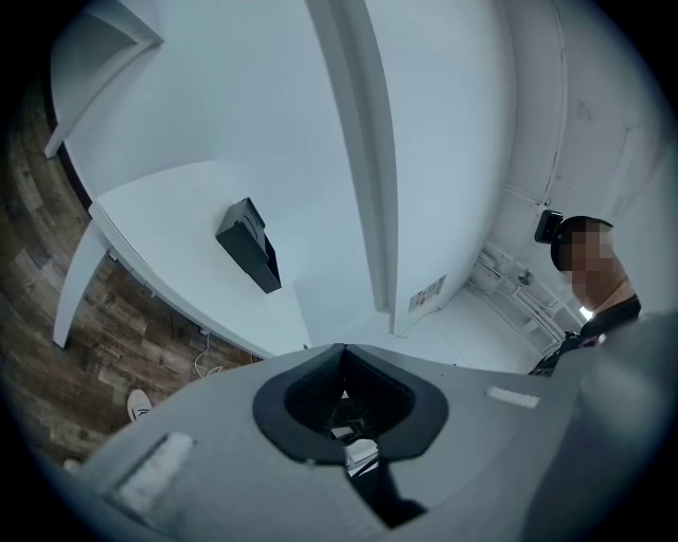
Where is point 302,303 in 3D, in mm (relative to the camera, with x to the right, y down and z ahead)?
(-266, 237, 1098)

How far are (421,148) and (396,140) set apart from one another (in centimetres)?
16.1

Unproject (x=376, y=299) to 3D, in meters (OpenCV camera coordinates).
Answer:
(0.346, 0.279, 1.481)

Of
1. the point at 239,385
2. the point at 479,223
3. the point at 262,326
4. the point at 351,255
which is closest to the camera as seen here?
the point at 239,385

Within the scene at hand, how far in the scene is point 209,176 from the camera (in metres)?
0.388

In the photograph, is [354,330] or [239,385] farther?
[354,330]

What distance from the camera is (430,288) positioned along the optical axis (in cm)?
152.1

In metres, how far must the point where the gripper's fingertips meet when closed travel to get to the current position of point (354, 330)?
1.689

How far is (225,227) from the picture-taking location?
34.9cm

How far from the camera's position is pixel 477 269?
1.855m

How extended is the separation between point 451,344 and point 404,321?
2.764 ft

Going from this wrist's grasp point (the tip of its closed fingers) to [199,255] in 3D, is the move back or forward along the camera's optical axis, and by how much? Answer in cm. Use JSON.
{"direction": "forward", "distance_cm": 14.4}

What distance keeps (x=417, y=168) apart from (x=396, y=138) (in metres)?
0.200

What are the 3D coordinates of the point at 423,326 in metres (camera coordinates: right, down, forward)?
(1.164, 0.799, 2.028)

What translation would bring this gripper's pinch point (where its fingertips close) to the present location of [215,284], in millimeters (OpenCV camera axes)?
(-258, -24, 163)

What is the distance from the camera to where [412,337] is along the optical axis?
1.987m

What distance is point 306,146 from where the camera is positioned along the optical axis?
55.8 cm

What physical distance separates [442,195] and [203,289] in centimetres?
115.4

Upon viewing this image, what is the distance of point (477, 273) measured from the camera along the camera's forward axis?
1.882 meters

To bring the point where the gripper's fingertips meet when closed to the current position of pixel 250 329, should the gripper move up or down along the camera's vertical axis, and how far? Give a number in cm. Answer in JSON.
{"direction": "down", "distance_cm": 8.4}

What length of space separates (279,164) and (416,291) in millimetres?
1439

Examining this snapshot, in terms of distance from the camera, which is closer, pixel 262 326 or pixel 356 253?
pixel 262 326

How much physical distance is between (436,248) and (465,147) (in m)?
0.734

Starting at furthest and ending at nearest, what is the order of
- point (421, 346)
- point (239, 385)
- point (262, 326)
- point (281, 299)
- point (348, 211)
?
point (421, 346) > point (348, 211) > point (281, 299) > point (262, 326) > point (239, 385)

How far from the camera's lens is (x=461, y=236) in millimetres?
1216

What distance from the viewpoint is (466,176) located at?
815 millimetres

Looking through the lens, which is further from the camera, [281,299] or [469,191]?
[469,191]
